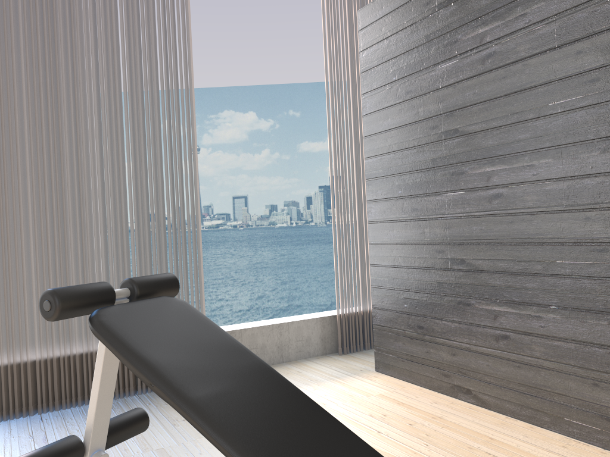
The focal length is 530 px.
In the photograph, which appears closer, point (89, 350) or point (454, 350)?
point (454, 350)

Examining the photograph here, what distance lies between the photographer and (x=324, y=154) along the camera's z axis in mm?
32349

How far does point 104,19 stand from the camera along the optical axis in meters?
2.86

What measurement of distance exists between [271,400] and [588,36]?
5.61ft

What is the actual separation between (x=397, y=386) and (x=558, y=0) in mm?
1953

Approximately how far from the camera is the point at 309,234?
32341 mm

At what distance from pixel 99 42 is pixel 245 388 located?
7.50 feet

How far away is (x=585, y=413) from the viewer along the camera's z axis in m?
2.00

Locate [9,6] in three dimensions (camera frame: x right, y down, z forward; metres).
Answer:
(-1.47, -1.11, 2.63)

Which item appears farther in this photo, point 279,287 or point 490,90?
point 279,287

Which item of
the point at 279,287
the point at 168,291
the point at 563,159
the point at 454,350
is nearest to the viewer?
the point at 168,291

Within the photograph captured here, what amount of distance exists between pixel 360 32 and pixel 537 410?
2.22 meters

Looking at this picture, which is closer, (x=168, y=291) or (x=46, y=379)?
(x=168, y=291)

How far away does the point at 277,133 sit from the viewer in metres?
32.3

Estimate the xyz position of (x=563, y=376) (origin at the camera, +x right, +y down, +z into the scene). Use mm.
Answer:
(1016, 581, 2074)

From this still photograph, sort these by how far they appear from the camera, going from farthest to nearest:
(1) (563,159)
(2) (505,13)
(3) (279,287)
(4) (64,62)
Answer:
(3) (279,287), (4) (64,62), (2) (505,13), (1) (563,159)

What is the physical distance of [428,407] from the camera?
2479mm

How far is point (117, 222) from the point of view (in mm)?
2904

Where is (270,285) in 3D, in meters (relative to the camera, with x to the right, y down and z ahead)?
(-2.13, 3.52, 32.33)

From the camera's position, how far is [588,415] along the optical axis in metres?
1.99

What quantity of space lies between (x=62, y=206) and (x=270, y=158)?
29.9 meters

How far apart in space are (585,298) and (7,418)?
2.67 metres

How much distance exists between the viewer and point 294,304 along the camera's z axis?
3234cm
